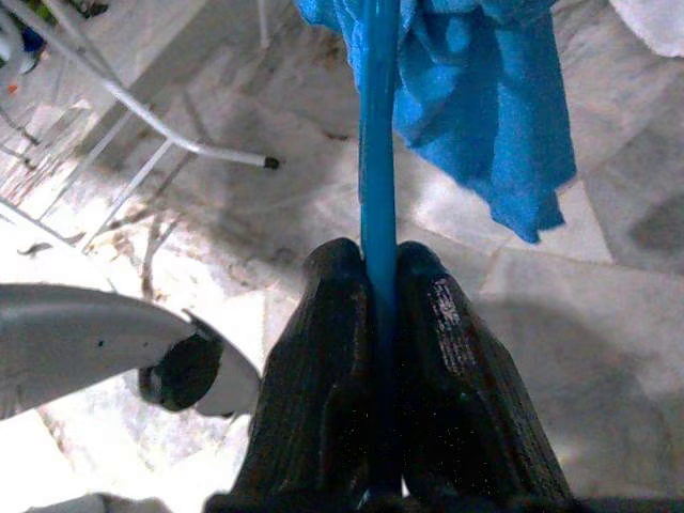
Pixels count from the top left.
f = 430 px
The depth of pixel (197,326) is 45 centimetres.
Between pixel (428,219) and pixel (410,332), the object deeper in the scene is pixel (428,219).
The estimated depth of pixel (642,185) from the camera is 75 centimetres.
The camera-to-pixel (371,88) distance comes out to 8 centimetres.
